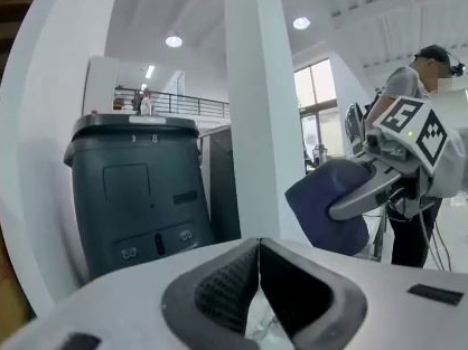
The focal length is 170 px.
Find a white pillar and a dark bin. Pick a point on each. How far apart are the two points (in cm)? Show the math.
White pillar: at (262, 95), depth ≈ 59.2 cm
Dark bin: at (134, 189), depth ≈ 50.8 cm
Offset in the image plane ≈ 55.8 cm
Depth offset = 59.2 - 50.8 = 8.4 cm
Total distance = √(offset in the image plane² + depth offset²) = √(55.8² + 8.4²) = 56.4 cm
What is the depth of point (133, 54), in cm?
319.7
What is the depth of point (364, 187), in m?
0.19
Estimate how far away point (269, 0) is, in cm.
64.0
